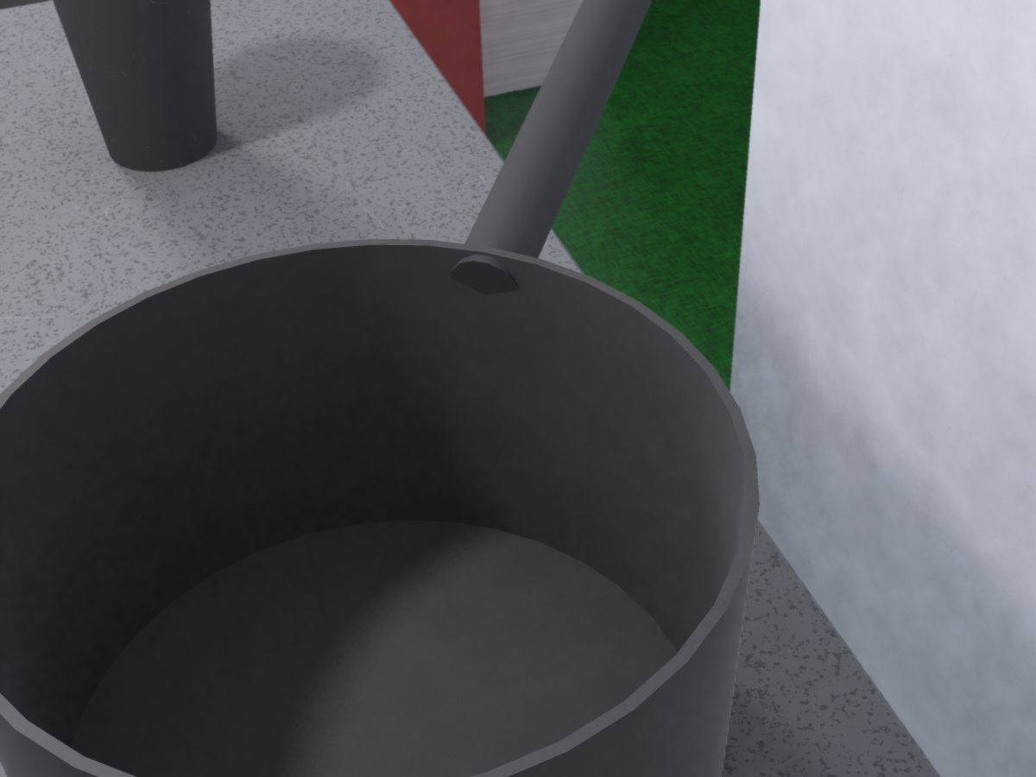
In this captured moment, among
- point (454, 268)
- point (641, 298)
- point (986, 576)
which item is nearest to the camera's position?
point (454, 268)

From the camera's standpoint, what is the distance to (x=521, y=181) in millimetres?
464

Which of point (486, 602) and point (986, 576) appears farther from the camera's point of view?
point (986, 576)

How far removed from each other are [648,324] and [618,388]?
3.1 cm

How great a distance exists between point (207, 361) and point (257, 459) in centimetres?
4.4

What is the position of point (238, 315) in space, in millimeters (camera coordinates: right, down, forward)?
(-83, -22, 453)

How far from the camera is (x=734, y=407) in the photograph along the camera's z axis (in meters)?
0.389

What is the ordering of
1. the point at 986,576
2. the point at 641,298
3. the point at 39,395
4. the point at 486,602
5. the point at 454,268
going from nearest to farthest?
the point at 39,395 < the point at 454,268 < the point at 486,602 < the point at 986,576 < the point at 641,298

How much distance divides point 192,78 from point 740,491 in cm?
39.8

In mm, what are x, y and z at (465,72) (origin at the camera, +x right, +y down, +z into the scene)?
(-75, -452, 2186)

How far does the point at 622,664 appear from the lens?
18.41 inches

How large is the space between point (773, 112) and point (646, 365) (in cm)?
66.6

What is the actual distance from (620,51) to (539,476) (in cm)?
14.6

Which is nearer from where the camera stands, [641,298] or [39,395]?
[39,395]

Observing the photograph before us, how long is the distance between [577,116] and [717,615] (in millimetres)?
205

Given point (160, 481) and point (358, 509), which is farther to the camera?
point (358, 509)

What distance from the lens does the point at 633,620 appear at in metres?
0.481

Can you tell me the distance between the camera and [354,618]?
1.591ft

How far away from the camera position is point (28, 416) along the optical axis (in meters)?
0.410

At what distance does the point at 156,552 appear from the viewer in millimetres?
478

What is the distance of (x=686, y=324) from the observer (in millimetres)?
1940

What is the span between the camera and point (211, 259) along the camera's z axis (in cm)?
64.8

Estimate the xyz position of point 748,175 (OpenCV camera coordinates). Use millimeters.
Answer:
(168, -156, 1116)
